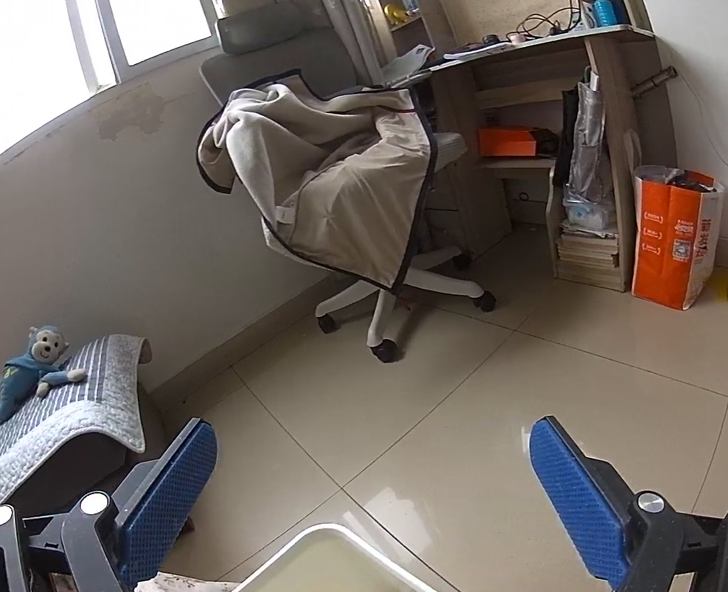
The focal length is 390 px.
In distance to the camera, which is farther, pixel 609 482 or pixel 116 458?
pixel 116 458

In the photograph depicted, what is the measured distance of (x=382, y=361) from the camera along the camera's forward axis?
1038 millimetres

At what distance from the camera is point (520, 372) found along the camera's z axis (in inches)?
32.23

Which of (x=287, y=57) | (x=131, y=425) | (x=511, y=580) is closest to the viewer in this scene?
(x=511, y=580)

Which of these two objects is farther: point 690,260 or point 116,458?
point 690,260

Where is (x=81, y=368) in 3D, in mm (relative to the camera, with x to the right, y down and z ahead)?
(-627, 151, 677)

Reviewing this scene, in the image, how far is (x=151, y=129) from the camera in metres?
1.024

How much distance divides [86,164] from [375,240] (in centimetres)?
94.0

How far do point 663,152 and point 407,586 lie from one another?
120.0 cm

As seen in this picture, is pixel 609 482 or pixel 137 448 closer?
pixel 609 482

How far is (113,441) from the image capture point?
0.561 m

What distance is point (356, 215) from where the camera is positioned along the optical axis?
2.601ft

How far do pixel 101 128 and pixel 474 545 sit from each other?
4.703ft

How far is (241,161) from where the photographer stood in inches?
30.88

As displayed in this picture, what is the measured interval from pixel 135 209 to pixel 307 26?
855mm

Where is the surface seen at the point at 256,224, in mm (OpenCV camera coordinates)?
(-374, -249, 1294)

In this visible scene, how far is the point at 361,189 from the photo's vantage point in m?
0.780

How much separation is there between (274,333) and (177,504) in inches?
52.65

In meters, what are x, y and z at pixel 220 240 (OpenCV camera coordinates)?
(-0.481, -0.188, 1.231)

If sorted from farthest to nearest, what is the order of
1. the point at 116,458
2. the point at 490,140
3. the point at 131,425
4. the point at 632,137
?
1. the point at 490,140
2. the point at 632,137
3. the point at 131,425
4. the point at 116,458

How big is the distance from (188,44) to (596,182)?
1.324 m

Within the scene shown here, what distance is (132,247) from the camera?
1063 millimetres

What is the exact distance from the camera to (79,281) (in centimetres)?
97.1
